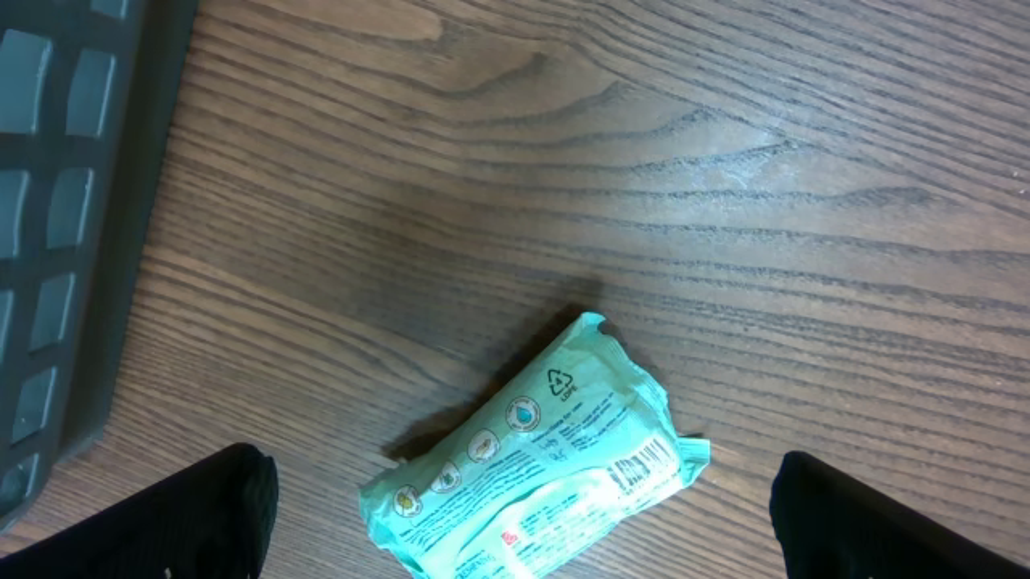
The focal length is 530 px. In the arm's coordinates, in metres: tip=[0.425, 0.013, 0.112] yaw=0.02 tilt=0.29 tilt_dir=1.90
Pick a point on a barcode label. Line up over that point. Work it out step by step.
Barcode label: at (646, 468)
Where the gripper would land: (542, 322)
Offset right in the image ≈ 0.041 m
Offset up in the image ≈ -0.051 m
Image right, in the arm's axes = (cos(yaw), sin(yaw)) = (cos(0.02), sin(0.02)) = (1.000, 0.020)
Image up, in the arm's axes = (-sin(yaw), cos(yaw)) = (-0.020, 1.000)
Move = offset right × image right + offset up × image up = 0.041 × (1.000, 0.020) + (-0.051) × (-0.020, 1.000) = (0.042, -0.050) m
New position = tip + move = (0.425, 0.013) + (0.042, -0.050) = (0.467, -0.037) m
Length of the move = √(0.042² + (-0.050)²) = 0.065 m
Already lined up (within 0.02 m)? 0.065 ≥ 0.02, so no
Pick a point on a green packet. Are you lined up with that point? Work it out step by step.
Green packet: at (567, 455)
Where the gripper would land: (542, 322)
Offset right in the image ≈ 0.011 m
Offset up in the image ≈ -0.045 m
Image right, in the arm's axes = (cos(yaw), sin(yaw)) = (cos(0.02), sin(0.02)) = (1.000, 0.020)
Image up, in the arm's axes = (-sin(yaw), cos(yaw)) = (-0.020, 1.000)
Move = offset right × image right + offset up × image up = 0.011 × (1.000, 0.020) + (-0.045) × (-0.020, 1.000) = (0.012, -0.045) m
New position = tip + move = (0.425, 0.013) + (0.012, -0.045) = (0.437, -0.032) m
Length of the move = √(0.012² + (-0.045)²) = 0.047 m
Lined up (within 0.02 m)? 0.047 ≥ 0.02, so no
